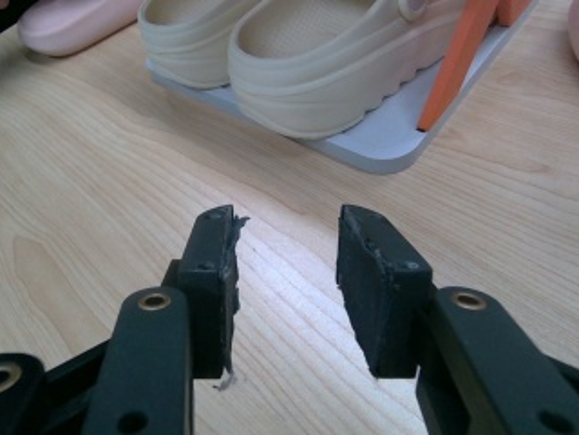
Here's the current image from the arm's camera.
**what depth is point 272,305 at
A rough figure will do.**
I'd say 20 cm.

**How far off is point 313,113 from whoever took this picture? A rough figure will do.**
About 22 cm.

**Estimate the camera's range to point 540,67. A rough figure will do.**
I'd say 26 cm.

**Is point 310,249 or is point 219,352 the farther one from the camera?**
Farther: point 310,249

**Of point 324,341 and point 232,122, which is a longer way from the camera?**
Farther: point 232,122

